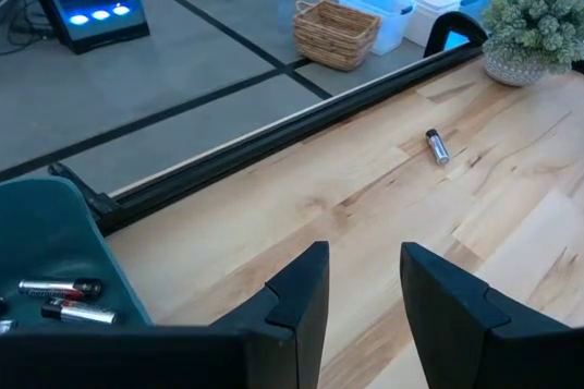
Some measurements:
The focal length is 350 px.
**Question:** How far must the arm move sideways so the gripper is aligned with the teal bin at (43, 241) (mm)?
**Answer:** Roughly 216 mm to the left.

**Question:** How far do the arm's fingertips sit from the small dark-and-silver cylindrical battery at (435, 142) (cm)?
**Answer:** That's about 32.3 cm.

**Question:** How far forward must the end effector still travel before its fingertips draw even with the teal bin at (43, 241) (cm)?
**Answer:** 12.4 cm ahead.

